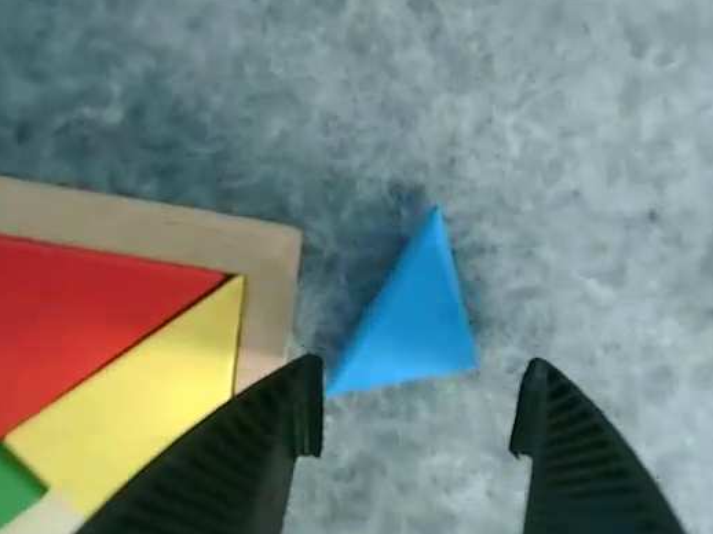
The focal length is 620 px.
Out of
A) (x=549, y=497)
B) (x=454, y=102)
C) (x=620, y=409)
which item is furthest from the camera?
(x=620, y=409)

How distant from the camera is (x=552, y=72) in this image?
0.116 metres

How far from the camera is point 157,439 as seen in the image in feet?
0.456

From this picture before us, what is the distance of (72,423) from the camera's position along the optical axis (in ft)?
0.453

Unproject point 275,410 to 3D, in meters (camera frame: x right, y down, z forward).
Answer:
(-0.014, 0.025, 0.107)

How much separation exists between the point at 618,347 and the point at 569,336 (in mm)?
11

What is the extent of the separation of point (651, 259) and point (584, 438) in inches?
1.83

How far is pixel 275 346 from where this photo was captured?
13.2cm

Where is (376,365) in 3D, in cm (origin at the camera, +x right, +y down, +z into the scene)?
(0.4, 2.0, 12.9)

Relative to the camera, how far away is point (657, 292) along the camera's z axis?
12.9 centimetres

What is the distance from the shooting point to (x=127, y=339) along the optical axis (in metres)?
0.131

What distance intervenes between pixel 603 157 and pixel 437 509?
0.091 m

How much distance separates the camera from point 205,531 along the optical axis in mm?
83

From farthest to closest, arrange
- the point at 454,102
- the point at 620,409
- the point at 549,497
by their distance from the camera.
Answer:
the point at 620,409 → the point at 454,102 → the point at 549,497

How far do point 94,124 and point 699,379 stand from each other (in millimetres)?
138

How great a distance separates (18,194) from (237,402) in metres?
0.062

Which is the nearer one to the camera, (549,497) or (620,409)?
(549,497)

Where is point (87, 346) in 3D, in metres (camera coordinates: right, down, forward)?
(-0.056, 0.017, 0.132)

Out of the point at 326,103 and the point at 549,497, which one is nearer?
the point at 549,497

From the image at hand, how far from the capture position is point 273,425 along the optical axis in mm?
104

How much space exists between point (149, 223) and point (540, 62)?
0.081 meters

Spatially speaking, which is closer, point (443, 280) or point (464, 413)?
point (443, 280)

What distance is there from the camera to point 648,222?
124 millimetres
